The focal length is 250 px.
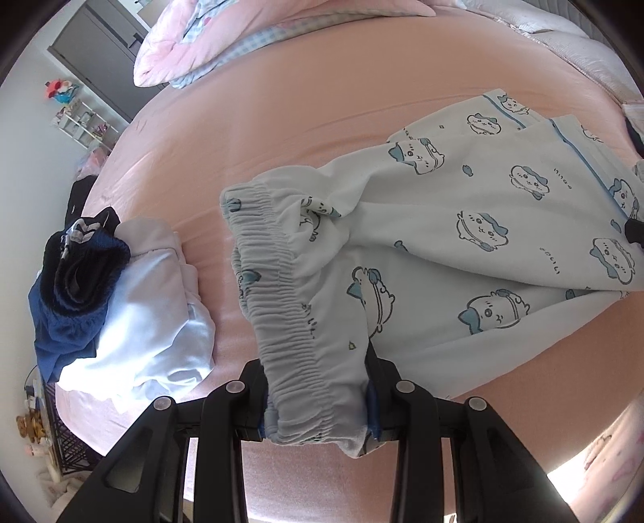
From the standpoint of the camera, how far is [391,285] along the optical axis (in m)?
0.14

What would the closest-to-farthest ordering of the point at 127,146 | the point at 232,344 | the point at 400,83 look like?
the point at 232,344
the point at 400,83
the point at 127,146

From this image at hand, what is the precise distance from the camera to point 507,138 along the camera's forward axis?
0.14 m

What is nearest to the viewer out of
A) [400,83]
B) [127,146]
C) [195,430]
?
[195,430]

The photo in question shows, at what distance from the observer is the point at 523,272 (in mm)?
111

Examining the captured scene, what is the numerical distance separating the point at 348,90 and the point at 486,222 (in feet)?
0.92

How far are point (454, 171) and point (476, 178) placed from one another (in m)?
0.02

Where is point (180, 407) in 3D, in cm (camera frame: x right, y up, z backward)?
(-4.7, -4.6, -6.6)

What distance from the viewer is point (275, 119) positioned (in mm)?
309

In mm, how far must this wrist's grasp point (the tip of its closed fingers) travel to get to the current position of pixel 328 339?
41

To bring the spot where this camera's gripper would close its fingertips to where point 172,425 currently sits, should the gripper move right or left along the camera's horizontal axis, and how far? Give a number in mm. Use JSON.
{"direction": "left", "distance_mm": 45}

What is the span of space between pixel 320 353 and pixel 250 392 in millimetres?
29

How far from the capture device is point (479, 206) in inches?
5.35

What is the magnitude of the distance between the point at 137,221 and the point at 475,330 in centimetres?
29.5

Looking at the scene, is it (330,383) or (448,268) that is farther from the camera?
(448,268)

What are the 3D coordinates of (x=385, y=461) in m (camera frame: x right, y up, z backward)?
(0.047, -0.132, -0.133)

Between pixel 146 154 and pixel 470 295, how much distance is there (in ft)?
2.47

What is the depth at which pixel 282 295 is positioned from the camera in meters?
0.09

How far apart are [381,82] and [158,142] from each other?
22.37 inches

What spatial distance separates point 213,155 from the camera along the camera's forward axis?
0.33 m

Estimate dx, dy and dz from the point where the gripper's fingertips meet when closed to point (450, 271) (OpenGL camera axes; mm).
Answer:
(77, 36, 0)

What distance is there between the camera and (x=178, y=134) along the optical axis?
0.44 m

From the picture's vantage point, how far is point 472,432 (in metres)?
0.05

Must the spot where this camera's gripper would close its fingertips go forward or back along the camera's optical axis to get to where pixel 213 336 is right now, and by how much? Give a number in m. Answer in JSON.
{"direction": "forward", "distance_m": 0.080}

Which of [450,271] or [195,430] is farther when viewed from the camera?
[450,271]

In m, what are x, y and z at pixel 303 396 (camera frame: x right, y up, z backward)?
(-0.006, -0.042, -0.077)
